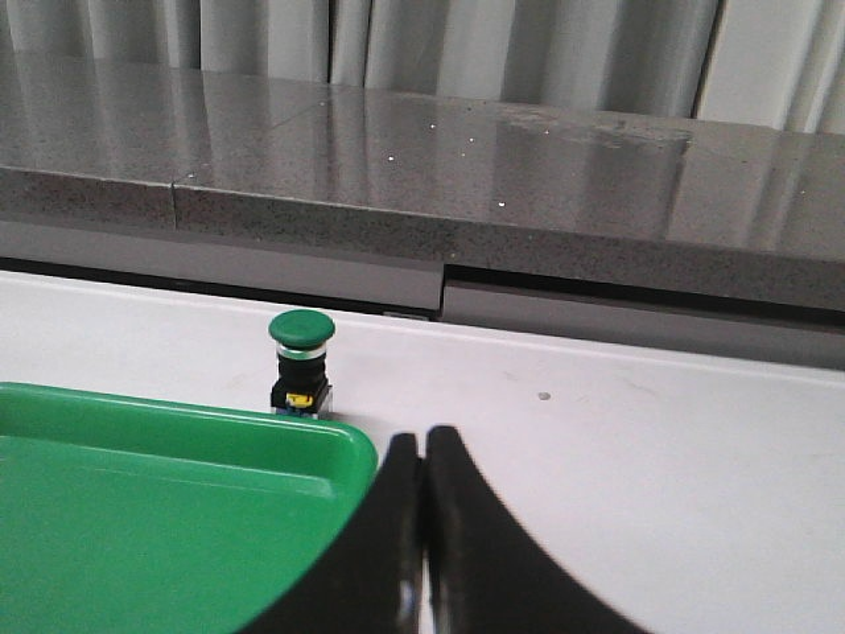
[request] How far ahead of the fingertips, in the direction they point, is the green button at 300,361?
[reply] The forward offset of the green button at 300,361 from the gripper's fingertips along the approach axis is 243 millimetres.
[request] How far should you strafe to line up with the green button at 300,361?
[reply] Measured left/right from the fingertips, the green button at 300,361 sits 73 millimetres to the left.
